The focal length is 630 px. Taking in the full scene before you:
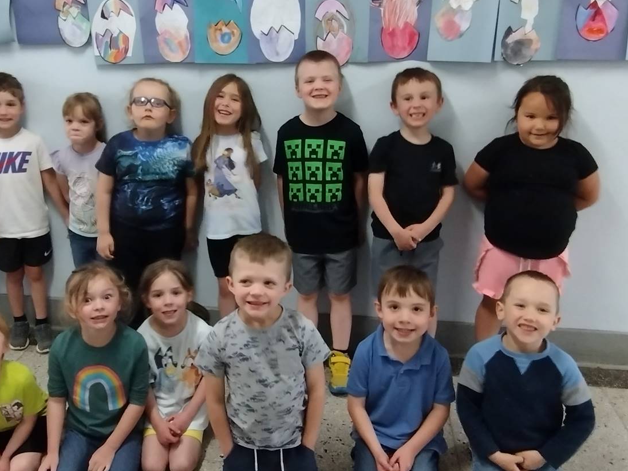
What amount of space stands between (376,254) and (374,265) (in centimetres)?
5

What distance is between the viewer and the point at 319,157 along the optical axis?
200 centimetres

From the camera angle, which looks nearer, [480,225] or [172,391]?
[172,391]

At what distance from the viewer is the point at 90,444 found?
1674 millimetres

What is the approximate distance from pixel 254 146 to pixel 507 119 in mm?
810

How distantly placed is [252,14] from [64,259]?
1.18 m

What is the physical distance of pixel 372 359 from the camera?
63.1 inches

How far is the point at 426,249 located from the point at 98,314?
1049 mm

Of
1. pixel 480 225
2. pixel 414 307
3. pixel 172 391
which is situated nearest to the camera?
pixel 414 307

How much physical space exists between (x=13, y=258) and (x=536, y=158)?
1.84 meters

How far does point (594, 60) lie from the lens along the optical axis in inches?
77.5

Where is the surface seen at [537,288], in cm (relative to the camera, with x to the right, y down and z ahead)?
(50, 12, 148)

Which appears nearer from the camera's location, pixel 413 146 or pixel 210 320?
pixel 413 146

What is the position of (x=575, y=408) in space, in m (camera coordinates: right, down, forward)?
(0.61, 0.41, 1.54)

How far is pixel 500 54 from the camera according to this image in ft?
6.49

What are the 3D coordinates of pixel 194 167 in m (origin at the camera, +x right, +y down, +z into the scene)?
(-0.40, -0.23, 2.06)

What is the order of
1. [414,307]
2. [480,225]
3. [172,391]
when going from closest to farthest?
[414,307] < [172,391] < [480,225]

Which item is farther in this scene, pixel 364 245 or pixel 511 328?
pixel 364 245

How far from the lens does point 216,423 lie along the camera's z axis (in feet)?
5.13

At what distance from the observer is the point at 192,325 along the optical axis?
182cm

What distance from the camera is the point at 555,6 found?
1.91m

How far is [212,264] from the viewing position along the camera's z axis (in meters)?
2.21

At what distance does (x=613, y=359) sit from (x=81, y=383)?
5.85 feet
